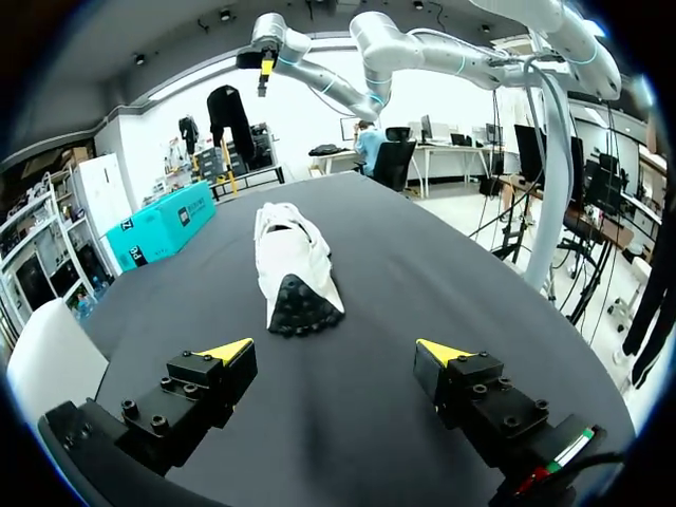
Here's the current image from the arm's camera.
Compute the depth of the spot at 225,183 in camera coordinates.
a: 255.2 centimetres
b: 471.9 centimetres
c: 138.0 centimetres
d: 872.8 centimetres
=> a
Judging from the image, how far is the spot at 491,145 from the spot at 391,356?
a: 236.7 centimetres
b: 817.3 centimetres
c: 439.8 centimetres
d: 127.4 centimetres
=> c
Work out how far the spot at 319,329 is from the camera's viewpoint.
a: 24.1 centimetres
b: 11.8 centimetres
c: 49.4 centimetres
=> a
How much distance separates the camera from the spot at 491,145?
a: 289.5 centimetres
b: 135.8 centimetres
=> a
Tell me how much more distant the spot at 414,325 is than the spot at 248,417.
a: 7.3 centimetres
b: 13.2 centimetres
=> a
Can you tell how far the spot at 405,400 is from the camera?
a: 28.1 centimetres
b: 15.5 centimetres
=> b
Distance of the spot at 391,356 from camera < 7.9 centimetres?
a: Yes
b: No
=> b
